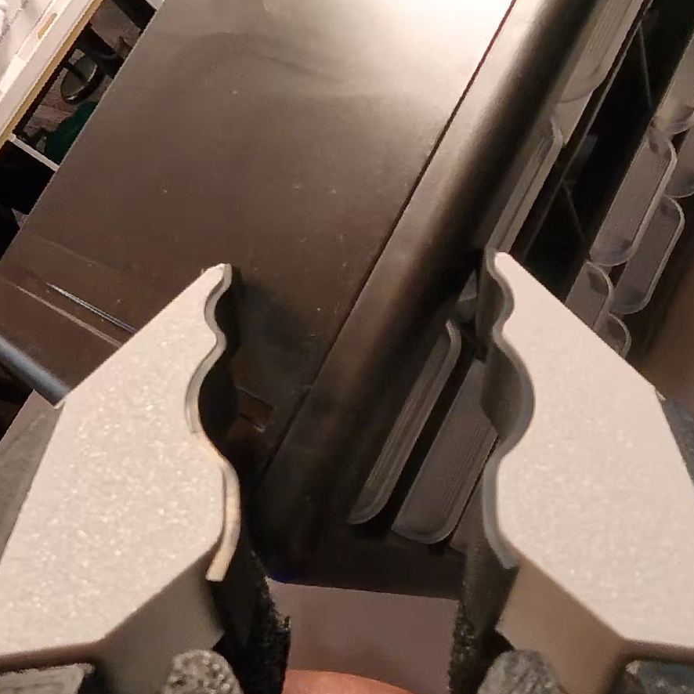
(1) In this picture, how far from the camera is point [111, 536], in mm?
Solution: around 75mm
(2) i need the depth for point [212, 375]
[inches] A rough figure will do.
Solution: around 4in
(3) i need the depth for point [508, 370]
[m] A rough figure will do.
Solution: around 0.10m
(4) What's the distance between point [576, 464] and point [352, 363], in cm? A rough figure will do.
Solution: around 6cm
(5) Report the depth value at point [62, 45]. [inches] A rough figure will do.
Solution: around 16in
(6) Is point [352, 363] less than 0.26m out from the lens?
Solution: yes
